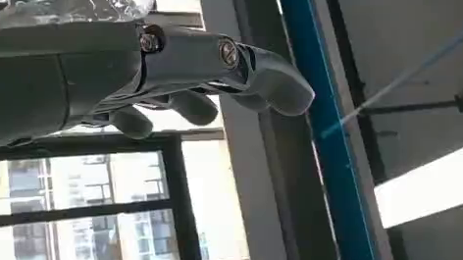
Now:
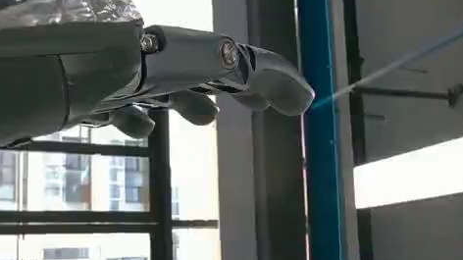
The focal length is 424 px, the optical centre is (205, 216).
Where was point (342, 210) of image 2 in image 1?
[371, 232]
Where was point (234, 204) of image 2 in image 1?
[262, 241]
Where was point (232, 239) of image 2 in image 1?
out of view
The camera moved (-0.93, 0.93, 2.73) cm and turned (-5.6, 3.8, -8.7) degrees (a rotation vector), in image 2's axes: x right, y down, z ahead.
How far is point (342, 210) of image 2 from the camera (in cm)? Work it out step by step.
In image 1: (371, 232)
Lens distortion: small
Without the rotation = (371, 232) rotated by (5.6, -3.8, 8.7) degrees = (338, 213)
Disparity in x = 338 - 342 = -4 px, too small to triangulate
Depth ≈ 216.2 cm
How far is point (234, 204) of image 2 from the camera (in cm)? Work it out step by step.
In image 1: (262, 241)
Lens distortion: small
Without the rotation = (262, 241) rotated by (5.6, -3.8, 8.7) degrees = (232, 206)
Disparity in x = 232 - 234 = -2 px, too small to triangulate
Depth ≈ 271.1 cm
